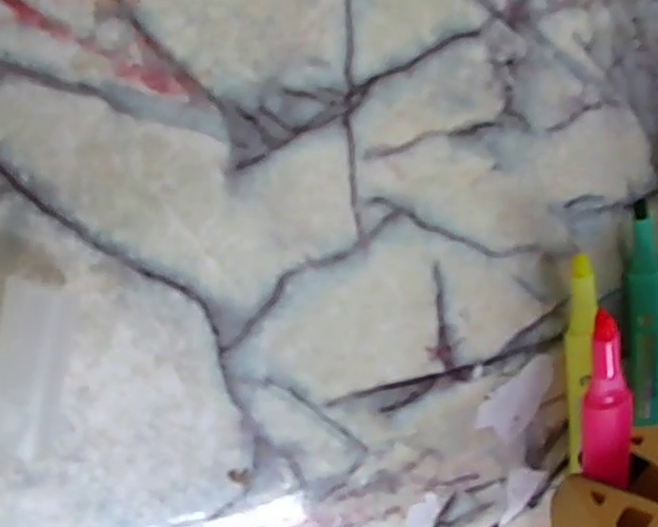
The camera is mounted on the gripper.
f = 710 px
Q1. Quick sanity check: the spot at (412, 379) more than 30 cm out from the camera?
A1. no

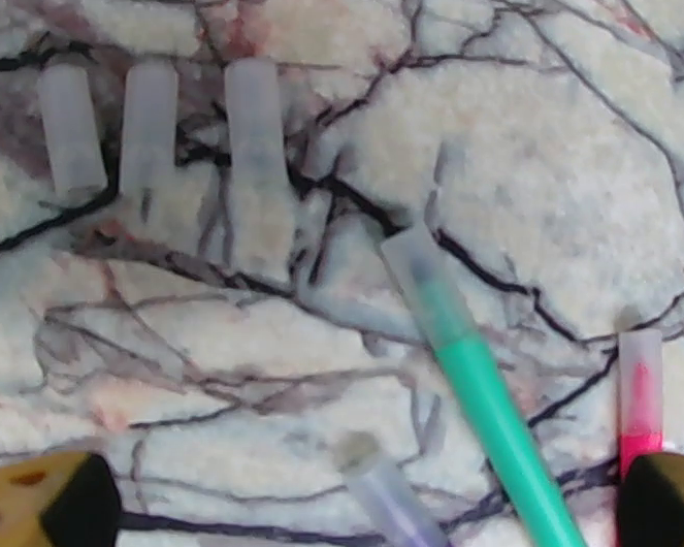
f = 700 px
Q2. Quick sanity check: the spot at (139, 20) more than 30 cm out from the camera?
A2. no

